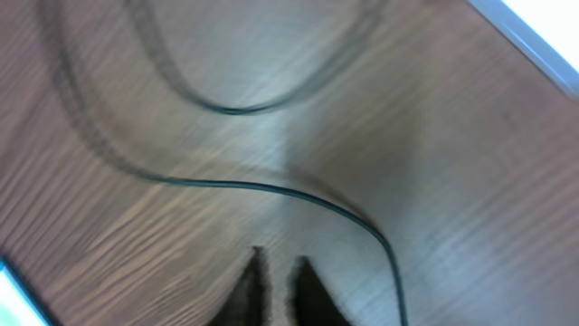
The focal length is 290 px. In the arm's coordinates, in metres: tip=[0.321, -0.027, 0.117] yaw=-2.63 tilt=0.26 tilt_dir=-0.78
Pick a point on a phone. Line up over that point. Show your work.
Phone: at (23, 311)
Spot straight below the gripper: (300, 178)
Offset right in the picture ≈ -0.240 m
Offset up in the picture ≈ -0.125 m
Picture right, in the arm's axes = (cos(yaw), sin(yaw)) = (cos(-2.63), sin(-2.63)) = (-0.872, -0.490)
Picture up, in the arm's axes = (-sin(yaw), cos(yaw)) = (0.490, -0.872)
Move = offset right × picture right + offset up × picture up = -0.240 × (-0.872, -0.490) + (-0.125) × (0.490, -0.872) = (0.148, 0.227) m
Goal = tip + move = (0.321, -0.027) + (0.148, 0.227) = (0.469, 0.200) m
Distance to move = √(0.148² + 0.227²) = 0.271 m
Lined up to begin with (within 0.02 m)? 0.271 ≥ 0.02, so no
